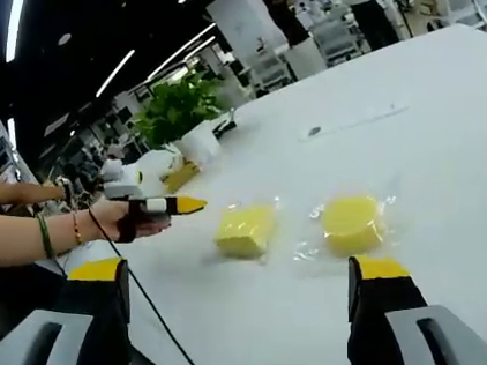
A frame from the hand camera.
> Is the plant too wide to go between the gripper's fingers at their full opening of 41cm?
[A] Yes
[B] No
[B]
> Down or up in the picture: which way must the yellow silicone block at 350,218 go to end up at the plant?
[A] down
[B] up
[B]
> Which direction, right or left, would a robot push the plant to get it to the yellow silicone block at 350,218?
[A] right
[B] left
[A]
> Destination is the yellow silicone block at 350,218. Moving the plant there: closer to the camera or farther from the camera?
[A] farther
[B] closer
[B]
